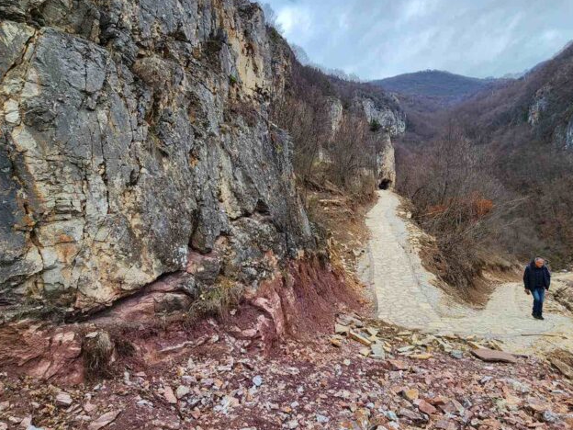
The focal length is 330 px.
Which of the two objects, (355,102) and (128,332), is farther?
(355,102)

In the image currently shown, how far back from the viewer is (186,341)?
4360 millimetres

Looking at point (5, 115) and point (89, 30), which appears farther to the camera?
point (89, 30)

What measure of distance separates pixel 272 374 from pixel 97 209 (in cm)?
307

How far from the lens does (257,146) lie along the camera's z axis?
7.44 meters

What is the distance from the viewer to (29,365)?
3321mm

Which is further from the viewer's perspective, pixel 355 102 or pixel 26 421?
pixel 355 102

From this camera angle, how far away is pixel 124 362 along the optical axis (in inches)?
147

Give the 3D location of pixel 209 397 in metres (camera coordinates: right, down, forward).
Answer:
(-0.87, 2.10, 3.71)

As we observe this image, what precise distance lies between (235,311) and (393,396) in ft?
8.42

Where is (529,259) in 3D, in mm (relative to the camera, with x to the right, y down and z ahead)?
(20519, 3787, 26479)

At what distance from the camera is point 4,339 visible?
10.8 feet

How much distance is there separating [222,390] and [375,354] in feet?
9.73

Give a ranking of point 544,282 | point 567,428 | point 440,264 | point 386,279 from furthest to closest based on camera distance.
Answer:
point 440,264 → point 386,279 → point 544,282 → point 567,428

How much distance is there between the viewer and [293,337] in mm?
5541

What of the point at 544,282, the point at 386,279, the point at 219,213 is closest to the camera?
the point at 219,213

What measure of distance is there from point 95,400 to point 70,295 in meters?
1.18

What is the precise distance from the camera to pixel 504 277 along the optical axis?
16.8m

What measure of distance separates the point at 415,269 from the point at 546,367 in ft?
21.0

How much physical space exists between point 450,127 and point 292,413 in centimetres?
2606

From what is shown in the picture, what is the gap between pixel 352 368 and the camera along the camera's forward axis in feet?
16.3

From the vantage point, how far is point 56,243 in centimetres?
379

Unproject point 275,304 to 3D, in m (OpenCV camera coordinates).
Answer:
(-0.17, 1.58, 5.68)
